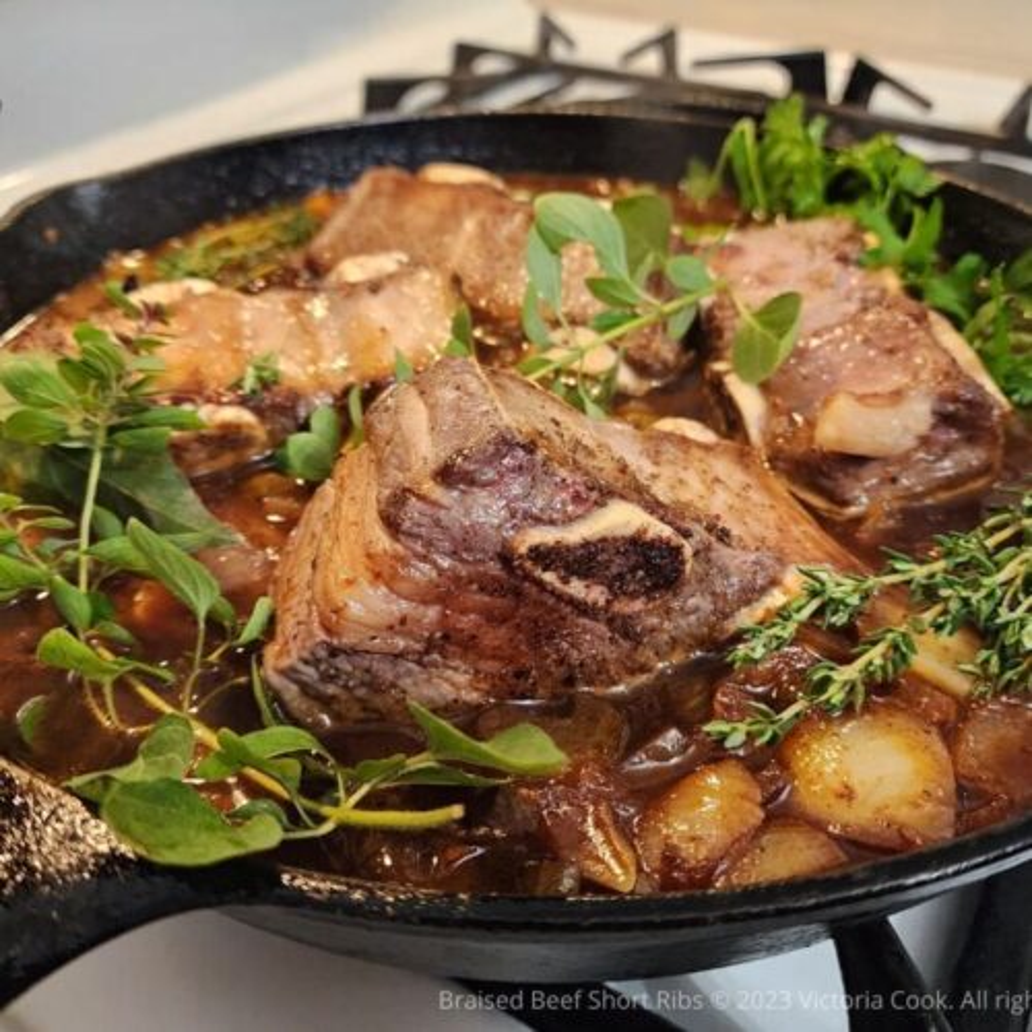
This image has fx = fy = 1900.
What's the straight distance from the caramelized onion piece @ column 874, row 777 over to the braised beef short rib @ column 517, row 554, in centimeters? approximately 7 cm
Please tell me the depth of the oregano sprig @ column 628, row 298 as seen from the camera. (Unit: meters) approximately 0.37 m
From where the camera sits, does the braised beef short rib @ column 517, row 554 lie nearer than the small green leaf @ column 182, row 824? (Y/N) N
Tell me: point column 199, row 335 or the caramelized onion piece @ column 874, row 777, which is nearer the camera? the caramelized onion piece @ column 874, row 777
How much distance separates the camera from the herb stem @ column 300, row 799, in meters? approximately 0.29 m
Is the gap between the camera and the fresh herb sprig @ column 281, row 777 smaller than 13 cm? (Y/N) N
